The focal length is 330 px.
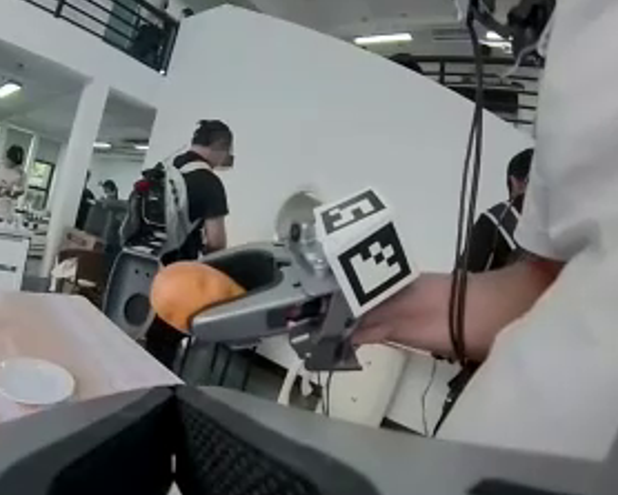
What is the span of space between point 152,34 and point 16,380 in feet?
12.54

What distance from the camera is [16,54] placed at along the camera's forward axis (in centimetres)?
189.6

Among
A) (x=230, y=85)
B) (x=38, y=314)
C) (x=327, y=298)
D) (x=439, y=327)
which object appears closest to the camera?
(x=327, y=298)

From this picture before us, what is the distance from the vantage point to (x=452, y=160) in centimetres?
227.0

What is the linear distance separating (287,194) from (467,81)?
2.57 m

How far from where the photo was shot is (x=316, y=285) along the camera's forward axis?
0.845 feet

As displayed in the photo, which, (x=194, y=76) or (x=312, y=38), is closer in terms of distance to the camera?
(x=312, y=38)

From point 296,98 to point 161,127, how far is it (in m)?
1.52

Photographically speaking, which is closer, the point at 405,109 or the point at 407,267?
the point at 407,267

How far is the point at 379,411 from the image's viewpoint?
176.7 centimetres

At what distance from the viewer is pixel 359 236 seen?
24.5cm

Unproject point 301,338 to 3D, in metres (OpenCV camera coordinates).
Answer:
(-0.004, 0.078, 0.295)

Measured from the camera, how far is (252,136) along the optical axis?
2757 mm

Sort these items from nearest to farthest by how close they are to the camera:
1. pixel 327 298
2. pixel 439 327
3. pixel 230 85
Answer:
pixel 327 298
pixel 439 327
pixel 230 85

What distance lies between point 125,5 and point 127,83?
86.7 centimetres

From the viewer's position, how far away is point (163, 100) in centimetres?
316.3

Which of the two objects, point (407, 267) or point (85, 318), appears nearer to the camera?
point (407, 267)

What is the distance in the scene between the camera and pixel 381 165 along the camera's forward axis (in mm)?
2409

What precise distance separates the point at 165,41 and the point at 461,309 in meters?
4.00

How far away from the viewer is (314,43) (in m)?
2.61

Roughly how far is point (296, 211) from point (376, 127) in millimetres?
839

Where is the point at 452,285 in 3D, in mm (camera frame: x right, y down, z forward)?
(136, 35, 333)

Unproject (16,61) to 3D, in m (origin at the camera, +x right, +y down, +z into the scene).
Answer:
(-2.592, -1.817, 2.047)
